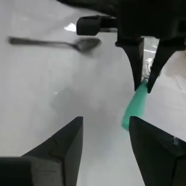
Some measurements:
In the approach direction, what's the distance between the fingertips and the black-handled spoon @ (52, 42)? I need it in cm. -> I'd say 24.1cm.
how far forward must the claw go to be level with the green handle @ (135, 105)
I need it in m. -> About 0.075m.
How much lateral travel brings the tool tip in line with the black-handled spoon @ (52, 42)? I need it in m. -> From here, 0.081m to the left.
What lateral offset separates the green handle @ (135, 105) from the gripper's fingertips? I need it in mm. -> Close to 41mm to the right.
